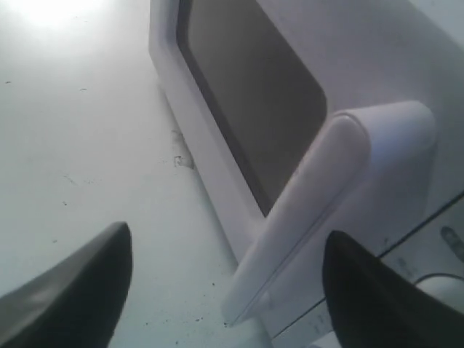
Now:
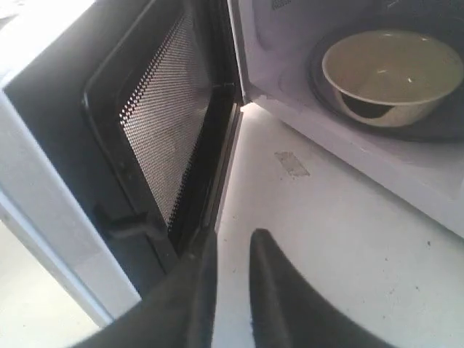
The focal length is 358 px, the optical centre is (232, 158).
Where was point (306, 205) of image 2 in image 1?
[173, 200]
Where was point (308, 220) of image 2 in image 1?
[165, 217]
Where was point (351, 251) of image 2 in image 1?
[189, 265]
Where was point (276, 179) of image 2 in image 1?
[158, 160]
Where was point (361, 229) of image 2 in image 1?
[211, 245]
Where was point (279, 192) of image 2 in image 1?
[154, 176]
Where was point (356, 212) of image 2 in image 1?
[216, 226]
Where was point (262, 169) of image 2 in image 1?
[151, 143]
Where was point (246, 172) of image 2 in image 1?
[132, 140]
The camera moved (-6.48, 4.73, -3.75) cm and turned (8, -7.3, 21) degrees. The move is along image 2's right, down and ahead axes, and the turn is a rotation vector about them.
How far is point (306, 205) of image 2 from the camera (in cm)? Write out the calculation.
Same point in image 1: (173, 200)
Lens distortion: small
Corrected for the turn = (173, 200) rotated by (-8, 7.3, -21) degrees = (246, 261)
Disparity in x = 246 - 306 = -60 px
Pixels from centre = 246 - 232 = 14 px
Depth = (focal length * move right - pixels from centre * move ahead) / disparity = (358 * (-6.48) - 14 * (-3.75)) / (-60) = (-2319.84 - (-52.5)) / (-60) = -2267.34 / (-60) = 37.8 cm
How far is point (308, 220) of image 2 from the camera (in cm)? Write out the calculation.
Same point in image 1: (165, 217)
Lens distortion: small
Corrected for the turn = (165, 217) rotated by (-8, 7.3, -21) degrees = (244, 280)
Disparity in x = 244 - 308 = -64 px
Pixels from centre = 244 - 232 = 12 px
Depth = (focal length * move right - pixels from centre * move ahead) / disparity = (358 * (-6.48) - 12 * (-3.75)) / (-64) = (-2319.84 - (-45)) / (-64) = -2274.84 / (-64) = 35.5 cm
